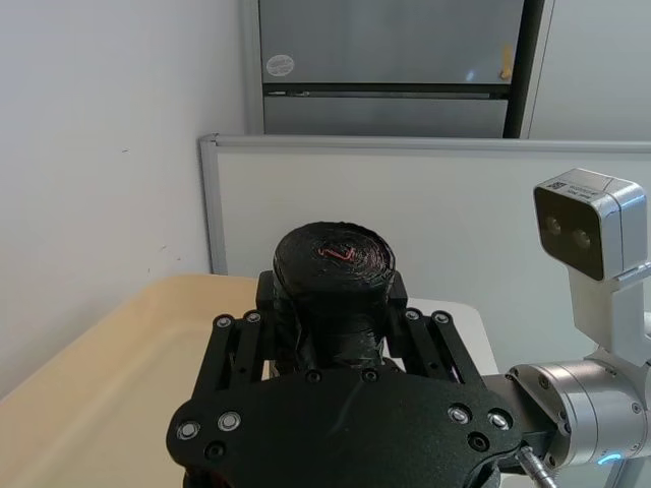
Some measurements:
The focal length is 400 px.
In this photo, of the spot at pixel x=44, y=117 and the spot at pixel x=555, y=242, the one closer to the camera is the spot at pixel x=555, y=242.
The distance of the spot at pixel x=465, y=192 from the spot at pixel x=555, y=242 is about 56.0 centimetres.
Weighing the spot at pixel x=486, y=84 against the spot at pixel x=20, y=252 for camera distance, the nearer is the spot at pixel x=20, y=252.
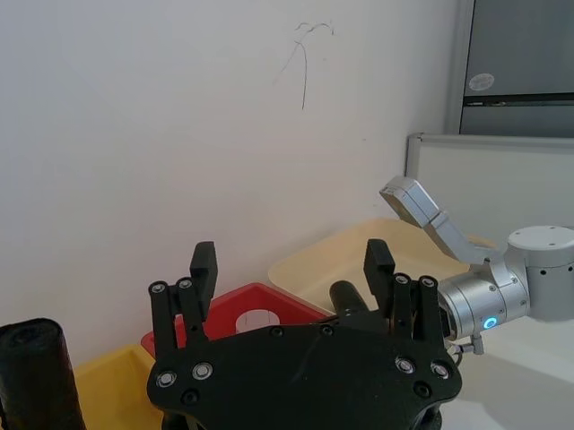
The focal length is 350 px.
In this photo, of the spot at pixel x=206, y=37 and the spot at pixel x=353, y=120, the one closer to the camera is the spot at pixel x=206, y=37.
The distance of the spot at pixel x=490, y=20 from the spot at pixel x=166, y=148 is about 111.7 centimetres.
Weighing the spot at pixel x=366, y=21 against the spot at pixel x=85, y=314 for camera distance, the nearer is the spot at pixel x=85, y=314.
